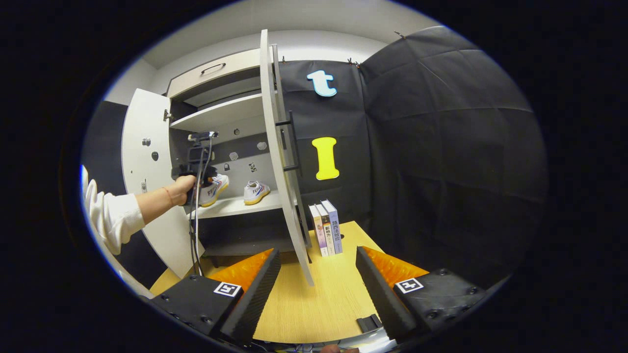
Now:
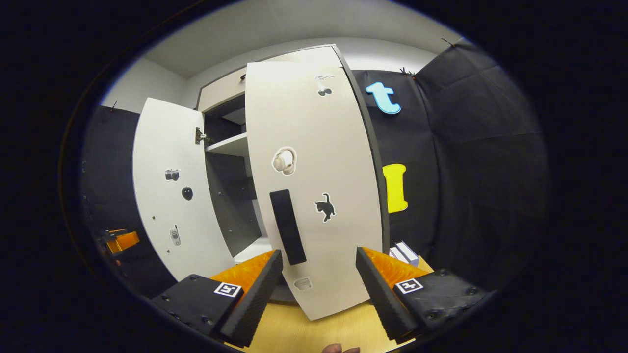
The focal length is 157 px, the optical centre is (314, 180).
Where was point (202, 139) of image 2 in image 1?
[168, 117]
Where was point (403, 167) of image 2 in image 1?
[333, 140]
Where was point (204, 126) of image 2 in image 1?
[170, 108]
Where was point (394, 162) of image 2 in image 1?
[324, 135]
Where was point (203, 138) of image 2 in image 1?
[169, 117]
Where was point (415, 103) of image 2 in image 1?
[353, 88]
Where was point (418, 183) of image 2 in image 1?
[349, 154]
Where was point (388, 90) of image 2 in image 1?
[328, 77]
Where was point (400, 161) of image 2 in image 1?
[330, 135]
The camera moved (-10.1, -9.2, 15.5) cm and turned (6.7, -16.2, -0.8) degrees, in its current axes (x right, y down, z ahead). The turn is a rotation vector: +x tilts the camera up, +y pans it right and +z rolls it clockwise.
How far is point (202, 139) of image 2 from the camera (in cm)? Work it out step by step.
Same point in image 1: (168, 117)
Lens distortion: too large to triangulate
Depth ≈ 37.3 cm
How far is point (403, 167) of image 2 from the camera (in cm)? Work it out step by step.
Same point in image 1: (333, 140)
Lens distortion: too large to triangulate
Depth ≈ 77.8 cm
